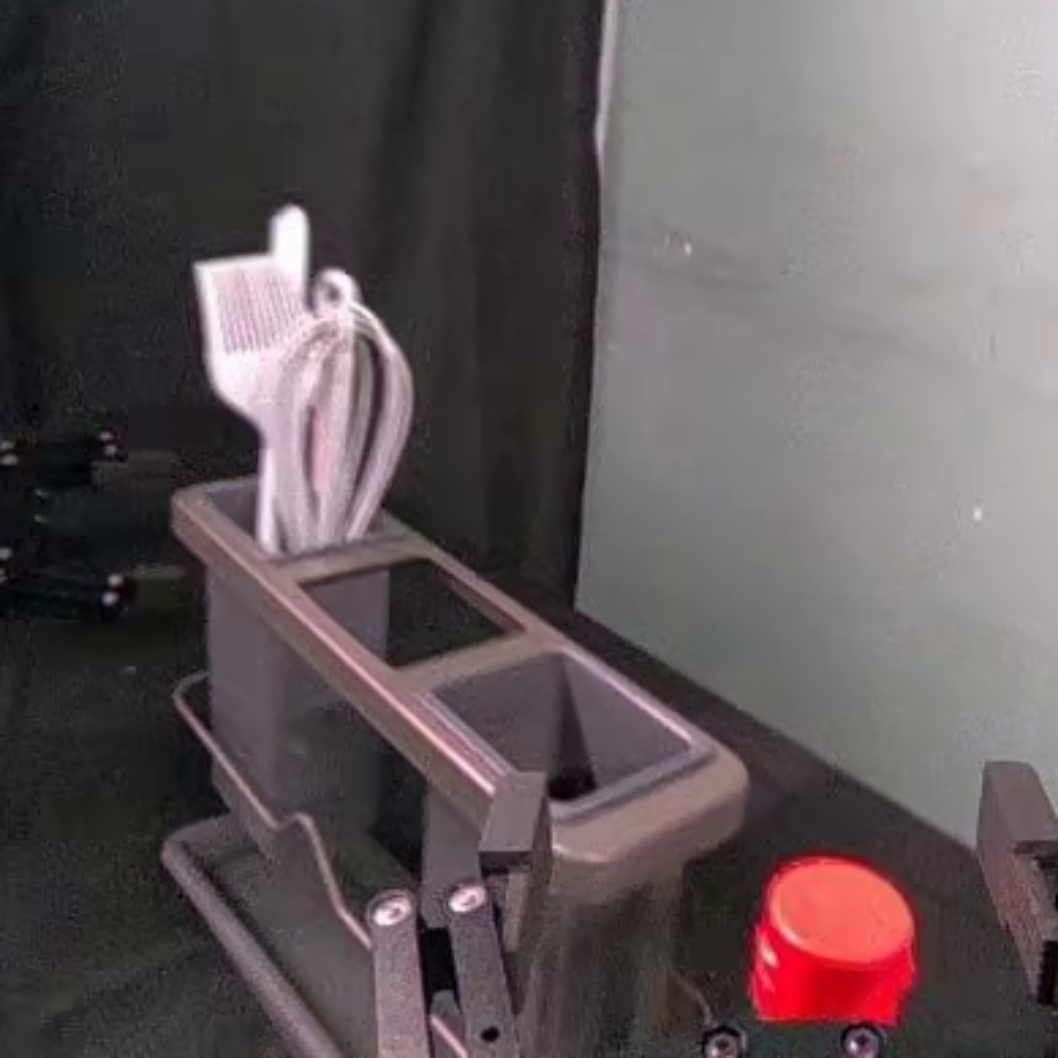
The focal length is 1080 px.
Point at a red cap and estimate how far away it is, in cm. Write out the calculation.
Pixel: (836, 936)
Endpoints: (755, 938), (913, 942)
Size in pixels = √((913 − 755)² + (942 − 938)²) = 158 px
Actual size ≈ 3.1 cm
Distance = focal length × actual size / size in pixels = 1080 × 3.1 / 158 = 21.2 cm
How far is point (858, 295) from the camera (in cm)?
85.6
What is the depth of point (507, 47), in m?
0.954
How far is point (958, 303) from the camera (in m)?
0.797
